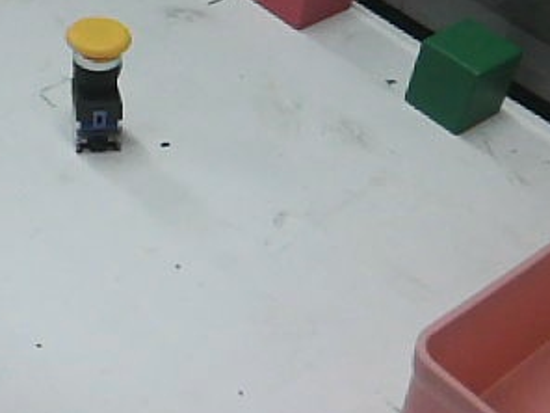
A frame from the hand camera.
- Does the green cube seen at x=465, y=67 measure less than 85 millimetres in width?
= yes
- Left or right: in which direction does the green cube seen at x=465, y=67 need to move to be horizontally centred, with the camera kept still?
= left
